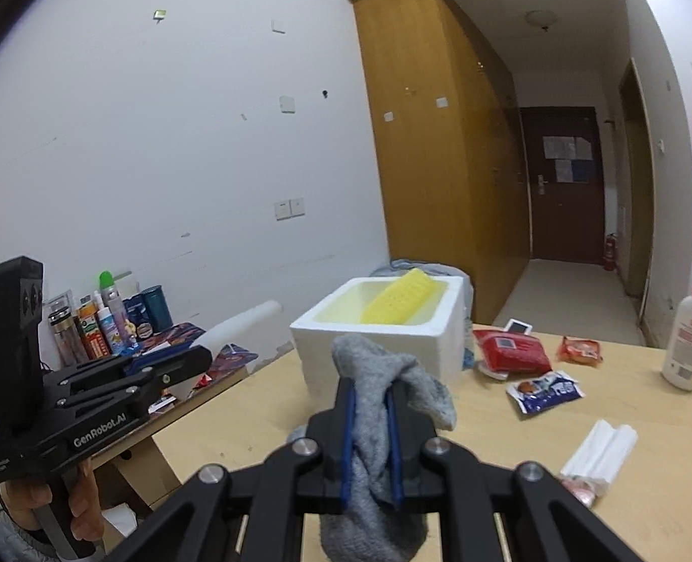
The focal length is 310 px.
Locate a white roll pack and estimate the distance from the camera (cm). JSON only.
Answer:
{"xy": [601, 448], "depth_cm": 21.0}

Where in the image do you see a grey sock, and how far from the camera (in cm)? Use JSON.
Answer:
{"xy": [374, 408], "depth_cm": 9.5}

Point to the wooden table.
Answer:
(671,468)

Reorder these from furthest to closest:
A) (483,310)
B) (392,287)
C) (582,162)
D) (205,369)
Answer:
(582,162), (483,310), (392,287), (205,369)

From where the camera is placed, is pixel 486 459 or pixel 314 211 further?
pixel 314 211

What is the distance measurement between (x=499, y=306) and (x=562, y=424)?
2151 mm

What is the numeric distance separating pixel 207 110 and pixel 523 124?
3.711 metres

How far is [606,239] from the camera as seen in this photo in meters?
2.738

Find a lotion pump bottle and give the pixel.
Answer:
(689, 337)

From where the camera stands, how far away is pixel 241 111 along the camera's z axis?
115.0cm

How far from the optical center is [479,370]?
1.474 ft

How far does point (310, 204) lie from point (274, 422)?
1.228m

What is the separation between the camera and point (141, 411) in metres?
0.121

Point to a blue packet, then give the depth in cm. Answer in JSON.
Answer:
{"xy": [545, 390], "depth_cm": 33.9}

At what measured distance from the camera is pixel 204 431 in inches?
16.01

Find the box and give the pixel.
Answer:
(384, 342)

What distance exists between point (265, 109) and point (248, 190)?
0.408 meters

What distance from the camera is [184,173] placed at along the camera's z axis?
1.007m

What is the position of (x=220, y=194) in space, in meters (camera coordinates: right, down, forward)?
(-0.502, -0.353, 1.134)

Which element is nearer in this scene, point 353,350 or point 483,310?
point 353,350

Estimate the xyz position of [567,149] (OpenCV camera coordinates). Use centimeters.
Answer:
(266.9, -170.7, 282.9)

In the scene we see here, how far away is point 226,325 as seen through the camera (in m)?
0.209

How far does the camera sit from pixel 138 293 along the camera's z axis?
34.69 inches
